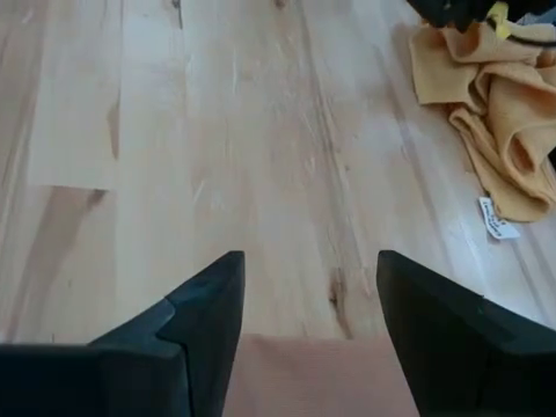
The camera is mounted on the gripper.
### Which lies at the greater depth: the point at (x=355, y=88) or the point at (x=30, y=112)?
Comparing the point at (x=30, y=112) and the point at (x=355, y=88), the more distant object is the point at (x=355, y=88).

### How far off is the point at (x=46, y=137) from whoever took this picture?
From where the picture was taken, the point at (x=46, y=137) is about 20.7 centimetres away.

### the point at (x=353, y=317) further than 20 centimetres from cam
Write 1 for yes and 0 for no.
1

### Say whether the point at (x=220, y=172) sits closer to the lens than the point at (x=294, y=74) does. Write 1 for yes and 0 for no.
1

### Tell me the distance between the camera and the point at (x=522, y=302).
Looking through the camera, the point at (x=522, y=302) is about 35.4 centimetres away.

### How far is it from the point at (x=522, y=302) over to the point at (x=353, y=317)?
Taking depth into account, the point at (x=522, y=302) and the point at (x=353, y=317) are 20.9 centimetres apart.

